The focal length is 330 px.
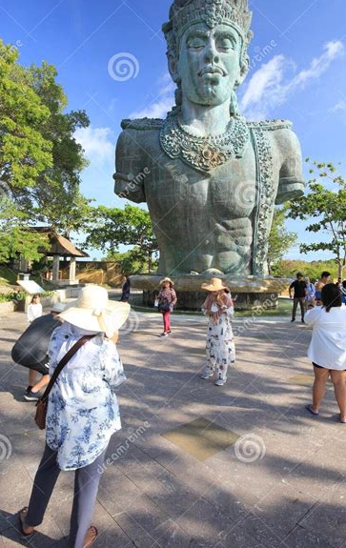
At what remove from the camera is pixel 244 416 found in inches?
154

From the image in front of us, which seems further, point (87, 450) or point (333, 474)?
point (333, 474)

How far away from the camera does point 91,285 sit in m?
2.55

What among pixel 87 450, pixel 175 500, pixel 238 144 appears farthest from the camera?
pixel 238 144

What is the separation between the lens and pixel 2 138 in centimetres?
1615

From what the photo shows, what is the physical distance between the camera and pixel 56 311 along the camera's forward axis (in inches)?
144

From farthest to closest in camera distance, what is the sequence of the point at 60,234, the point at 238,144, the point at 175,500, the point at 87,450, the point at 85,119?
the point at 60,234
the point at 85,119
the point at 238,144
the point at 175,500
the point at 87,450

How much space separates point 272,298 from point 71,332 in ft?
39.6

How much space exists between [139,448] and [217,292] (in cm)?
248

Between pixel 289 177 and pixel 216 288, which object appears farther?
pixel 289 177

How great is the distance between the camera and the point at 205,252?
13.1m

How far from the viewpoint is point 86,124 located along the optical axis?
25041 millimetres

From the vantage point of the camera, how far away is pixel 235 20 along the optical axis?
12.7 metres

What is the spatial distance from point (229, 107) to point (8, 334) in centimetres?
1202

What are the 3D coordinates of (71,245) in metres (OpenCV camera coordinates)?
(-10.91, -3.12, 35.52)

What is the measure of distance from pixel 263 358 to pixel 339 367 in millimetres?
2608

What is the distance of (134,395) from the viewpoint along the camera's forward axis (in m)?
4.49

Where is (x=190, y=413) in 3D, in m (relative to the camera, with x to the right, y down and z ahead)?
(0.21, 1.67, 3.96)

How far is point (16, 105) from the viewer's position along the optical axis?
50.5 feet

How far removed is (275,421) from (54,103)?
26.1 metres

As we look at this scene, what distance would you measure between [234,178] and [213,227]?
2.06 m

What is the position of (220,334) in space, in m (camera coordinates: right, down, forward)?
(0.71, 0.89, 4.84)
